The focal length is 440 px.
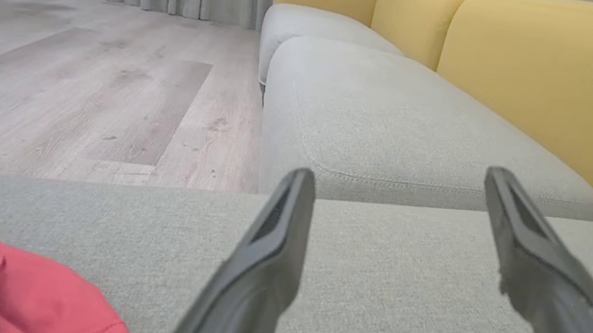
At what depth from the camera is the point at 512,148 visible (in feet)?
2.425

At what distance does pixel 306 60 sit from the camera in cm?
115.0

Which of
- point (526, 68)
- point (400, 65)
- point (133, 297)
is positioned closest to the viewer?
point (133, 297)

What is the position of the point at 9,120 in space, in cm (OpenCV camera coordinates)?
(-75.0, -12.4, 133.1)

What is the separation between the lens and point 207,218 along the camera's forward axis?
36.6cm

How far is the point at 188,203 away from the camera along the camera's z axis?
38.5cm

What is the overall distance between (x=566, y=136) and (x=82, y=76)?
5.410 ft

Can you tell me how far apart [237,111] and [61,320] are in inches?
60.42

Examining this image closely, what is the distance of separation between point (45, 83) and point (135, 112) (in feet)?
1.158

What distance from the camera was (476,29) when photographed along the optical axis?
1.338 meters

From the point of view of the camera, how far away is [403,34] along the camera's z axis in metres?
1.971

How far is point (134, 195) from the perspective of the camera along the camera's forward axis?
388mm

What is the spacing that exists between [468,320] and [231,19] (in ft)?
11.317

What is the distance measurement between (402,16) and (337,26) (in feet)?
1.179

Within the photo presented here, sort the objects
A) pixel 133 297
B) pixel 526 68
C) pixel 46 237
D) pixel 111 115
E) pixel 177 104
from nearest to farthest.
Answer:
pixel 133 297 < pixel 46 237 < pixel 526 68 < pixel 111 115 < pixel 177 104

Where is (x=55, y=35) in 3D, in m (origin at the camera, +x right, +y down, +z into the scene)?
(-1.075, -0.603, 2.223)

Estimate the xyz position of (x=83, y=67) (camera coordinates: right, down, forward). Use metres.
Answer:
(-0.800, -0.385, 1.867)

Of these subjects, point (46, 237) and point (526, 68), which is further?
point (526, 68)

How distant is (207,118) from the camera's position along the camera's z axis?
1.607 metres

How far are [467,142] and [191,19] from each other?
3.061 m

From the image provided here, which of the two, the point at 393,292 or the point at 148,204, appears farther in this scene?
the point at 148,204

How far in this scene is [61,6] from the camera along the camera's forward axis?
2.838 m
